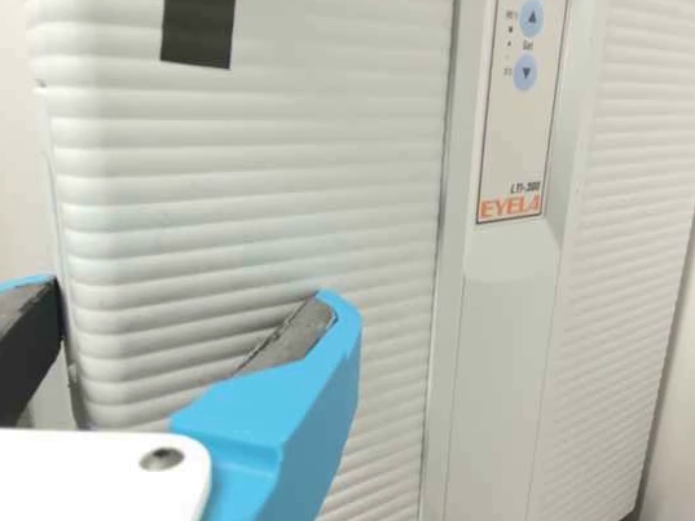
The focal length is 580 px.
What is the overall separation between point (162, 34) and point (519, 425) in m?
0.27

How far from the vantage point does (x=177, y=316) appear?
8.00 inches

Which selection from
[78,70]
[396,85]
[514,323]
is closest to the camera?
[78,70]

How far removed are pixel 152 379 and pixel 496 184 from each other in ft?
0.58

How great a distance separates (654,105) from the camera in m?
0.34

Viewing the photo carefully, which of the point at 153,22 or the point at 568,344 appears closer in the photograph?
the point at 153,22

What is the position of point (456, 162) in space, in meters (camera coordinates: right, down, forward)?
(0.047, -0.043, 0.254)

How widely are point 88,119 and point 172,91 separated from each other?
0.03m

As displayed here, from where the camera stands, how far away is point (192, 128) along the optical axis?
19.0 cm

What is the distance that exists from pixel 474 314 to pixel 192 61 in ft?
0.58

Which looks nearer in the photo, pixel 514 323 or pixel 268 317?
pixel 268 317

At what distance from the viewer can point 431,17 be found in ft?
0.75

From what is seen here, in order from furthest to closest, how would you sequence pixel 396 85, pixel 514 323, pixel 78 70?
1. pixel 514 323
2. pixel 396 85
3. pixel 78 70

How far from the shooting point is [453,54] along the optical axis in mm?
240

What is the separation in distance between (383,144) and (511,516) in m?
0.24

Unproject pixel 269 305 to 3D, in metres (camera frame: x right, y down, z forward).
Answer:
(-0.030, 0.017, 0.222)

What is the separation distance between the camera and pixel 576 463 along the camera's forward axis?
37.9 cm

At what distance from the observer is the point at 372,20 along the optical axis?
21.7cm

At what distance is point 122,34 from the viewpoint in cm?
17.3

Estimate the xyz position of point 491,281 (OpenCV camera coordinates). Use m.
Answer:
(0.071, 0.010, 0.289)

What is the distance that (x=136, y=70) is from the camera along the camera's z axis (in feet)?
0.58

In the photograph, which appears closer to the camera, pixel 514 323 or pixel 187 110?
pixel 187 110

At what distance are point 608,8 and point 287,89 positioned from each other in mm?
182
